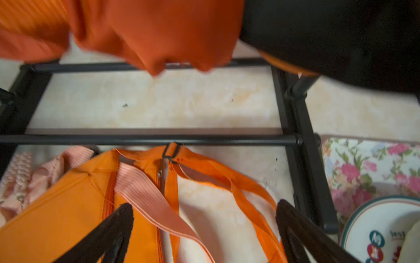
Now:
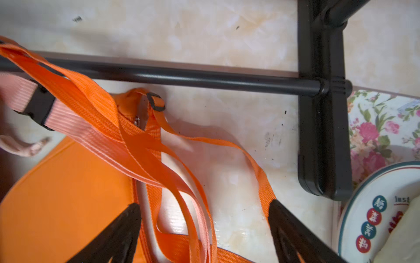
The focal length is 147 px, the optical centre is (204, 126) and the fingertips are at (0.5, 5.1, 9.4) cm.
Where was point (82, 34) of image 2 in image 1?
[127, 115]
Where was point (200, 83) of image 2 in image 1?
[209, 143]
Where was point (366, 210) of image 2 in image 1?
[365, 246]
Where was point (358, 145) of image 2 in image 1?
[344, 183]
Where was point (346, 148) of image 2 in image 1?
[325, 187]
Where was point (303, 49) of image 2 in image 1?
[281, 111]
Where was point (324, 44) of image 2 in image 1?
[294, 109]
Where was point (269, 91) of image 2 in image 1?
[260, 144]
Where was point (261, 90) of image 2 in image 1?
[254, 144]
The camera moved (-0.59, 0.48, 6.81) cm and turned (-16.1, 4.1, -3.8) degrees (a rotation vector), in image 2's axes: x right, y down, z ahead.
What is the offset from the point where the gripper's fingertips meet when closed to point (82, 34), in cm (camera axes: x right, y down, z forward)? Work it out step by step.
Same point in image 1: (127, 115)
Lens distortion: small, but non-square pixels can throw off triangulation
Depth ≈ 20.5 cm
Right of the camera ≈ -17.1 cm
Down from the camera ≈ -12.0 cm
Offset = (right, down, depth) − fingertips = (-17.1, -12.0, 20.5) − (0.5, 5.1, 9.4) = (-17.6, -17.1, 11.1) cm
Would closing now pinch that exact spot? no
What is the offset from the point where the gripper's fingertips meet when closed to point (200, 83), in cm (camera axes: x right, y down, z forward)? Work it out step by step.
Same point in image 1: (209, 143)
Lens distortion: small, but non-square pixels can throw off triangulation
Depth ≈ 17.3 cm
Right of the camera ≈ -0.5 cm
Down from the camera ≈ -4.7 cm
Offset = (right, down, depth) − fingertips = (-0.5, -4.7, 17.3) − (0.5, 5.1, 9.4) = (-1.0, -9.8, 7.9) cm
Would closing now pinch that exact spot? no
